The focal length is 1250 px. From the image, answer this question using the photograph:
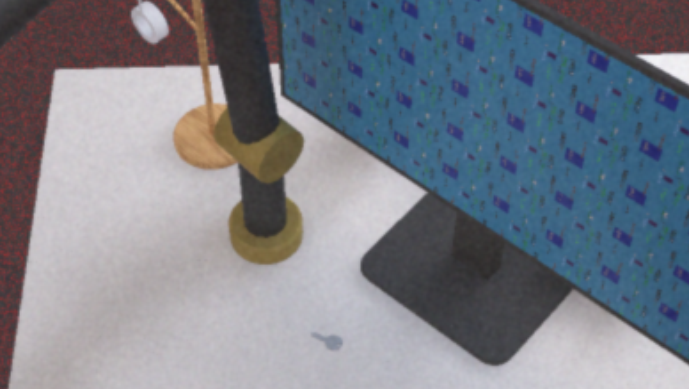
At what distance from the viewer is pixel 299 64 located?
147.8 cm

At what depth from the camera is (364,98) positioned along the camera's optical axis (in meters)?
1.428

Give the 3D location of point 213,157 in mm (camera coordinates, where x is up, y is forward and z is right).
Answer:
(49, 1628, -170)

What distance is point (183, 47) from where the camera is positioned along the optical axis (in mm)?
2786

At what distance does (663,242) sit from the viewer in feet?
4.041

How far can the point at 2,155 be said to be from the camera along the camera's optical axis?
260.1 centimetres

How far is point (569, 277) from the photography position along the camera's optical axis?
138.1 cm

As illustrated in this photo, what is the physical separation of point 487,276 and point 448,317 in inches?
2.84

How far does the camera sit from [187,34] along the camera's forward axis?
9.213 feet

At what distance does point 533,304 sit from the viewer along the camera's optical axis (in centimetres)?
150.3

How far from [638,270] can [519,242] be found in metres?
0.156

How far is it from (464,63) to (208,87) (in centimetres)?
42.7

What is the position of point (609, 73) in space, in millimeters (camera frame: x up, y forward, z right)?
(107, 1129, 234)

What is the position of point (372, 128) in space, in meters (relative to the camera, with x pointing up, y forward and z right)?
(0.076, 1.459, 0.032)

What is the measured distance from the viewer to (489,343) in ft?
4.826
